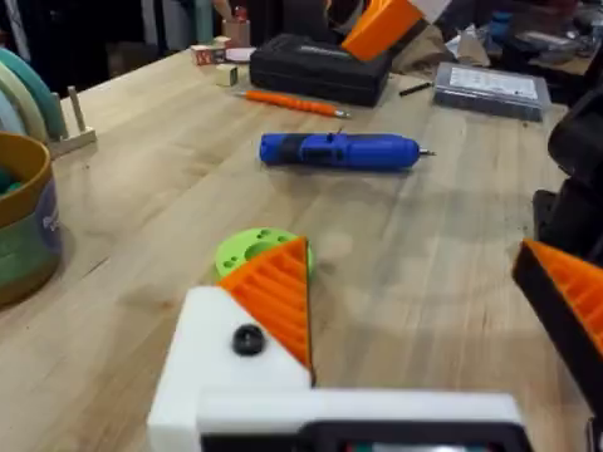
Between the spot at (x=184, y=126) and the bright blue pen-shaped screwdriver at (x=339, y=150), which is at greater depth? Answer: the spot at (x=184, y=126)
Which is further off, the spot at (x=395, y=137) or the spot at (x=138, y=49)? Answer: the spot at (x=138, y=49)
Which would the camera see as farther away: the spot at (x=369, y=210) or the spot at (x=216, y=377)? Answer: the spot at (x=369, y=210)
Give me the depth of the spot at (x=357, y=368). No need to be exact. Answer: 342 millimetres
